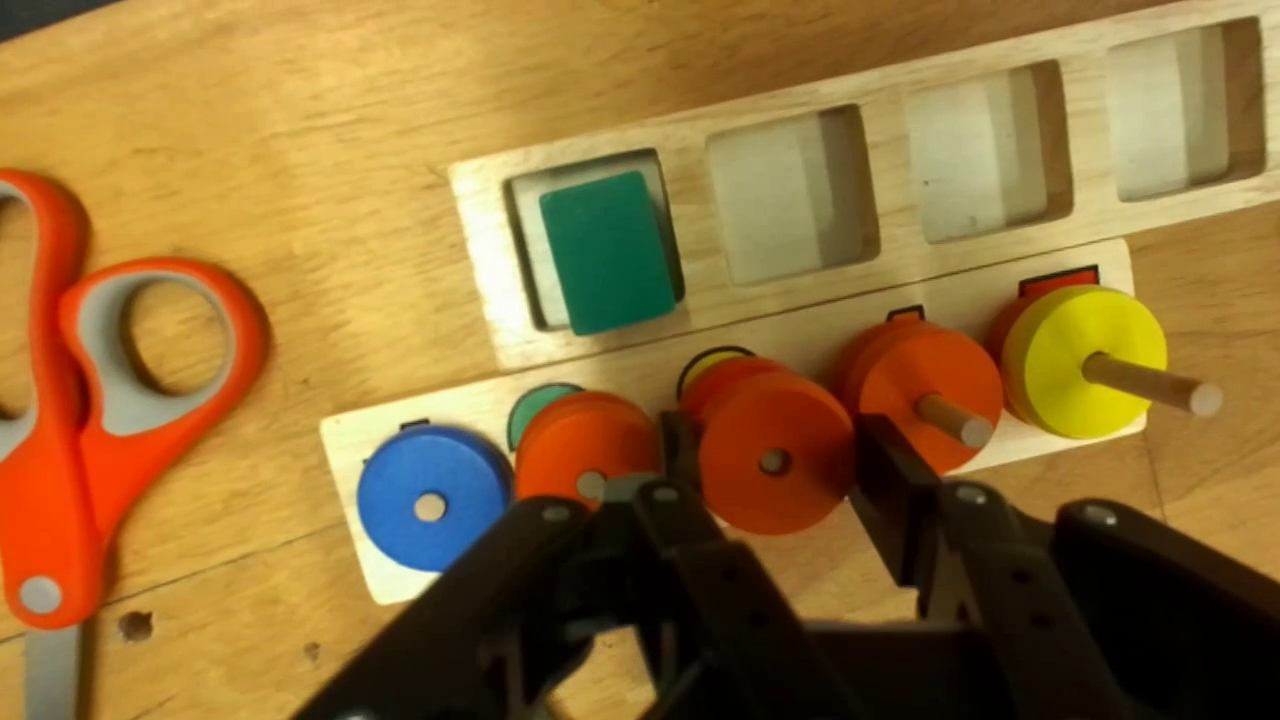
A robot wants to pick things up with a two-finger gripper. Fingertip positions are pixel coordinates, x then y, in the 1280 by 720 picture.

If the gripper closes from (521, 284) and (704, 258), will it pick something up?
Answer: Yes

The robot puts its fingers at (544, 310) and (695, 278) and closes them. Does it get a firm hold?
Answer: Yes

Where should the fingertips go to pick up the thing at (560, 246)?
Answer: [[515, 275], [702, 226]]

